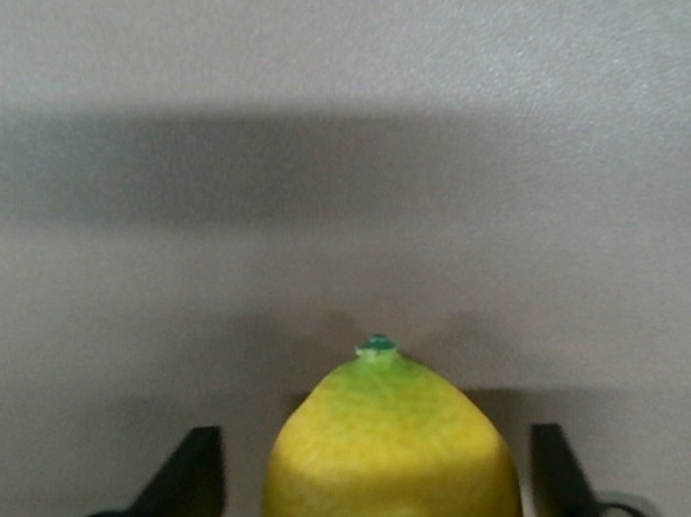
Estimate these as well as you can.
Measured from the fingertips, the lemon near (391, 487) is 4.4 centimetres away.
